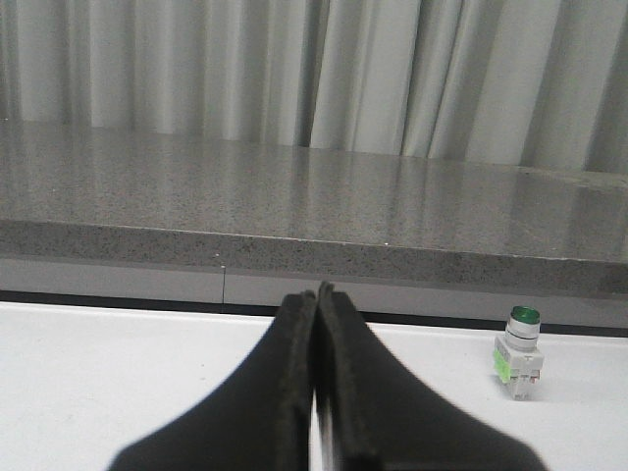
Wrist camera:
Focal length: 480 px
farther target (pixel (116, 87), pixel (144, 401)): Pixel (116, 87)
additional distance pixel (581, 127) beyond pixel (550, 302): 61.8 cm
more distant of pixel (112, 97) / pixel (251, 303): Pixel (112, 97)
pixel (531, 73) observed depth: 111.9 cm
